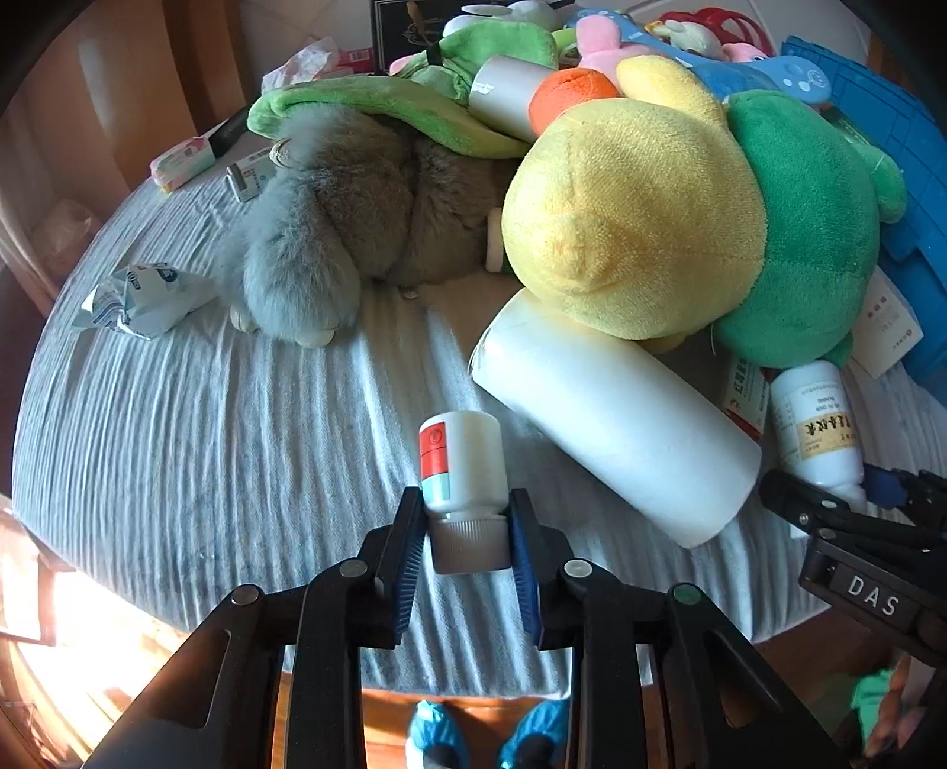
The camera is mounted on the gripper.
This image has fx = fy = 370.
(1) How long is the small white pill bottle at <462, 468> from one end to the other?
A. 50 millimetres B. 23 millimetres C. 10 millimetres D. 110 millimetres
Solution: A. 50 millimetres
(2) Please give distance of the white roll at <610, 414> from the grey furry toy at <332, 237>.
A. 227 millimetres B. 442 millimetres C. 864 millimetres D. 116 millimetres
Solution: D. 116 millimetres
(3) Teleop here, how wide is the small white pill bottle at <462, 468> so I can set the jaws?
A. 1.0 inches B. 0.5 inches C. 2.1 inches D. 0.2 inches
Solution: A. 1.0 inches
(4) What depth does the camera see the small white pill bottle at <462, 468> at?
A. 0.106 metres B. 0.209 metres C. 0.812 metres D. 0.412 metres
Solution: A. 0.106 metres
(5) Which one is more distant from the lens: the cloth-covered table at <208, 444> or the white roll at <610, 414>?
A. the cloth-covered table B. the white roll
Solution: A. the cloth-covered table
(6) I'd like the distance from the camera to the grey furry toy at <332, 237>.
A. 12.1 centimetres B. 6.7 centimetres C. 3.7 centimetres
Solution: A. 12.1 centimetres
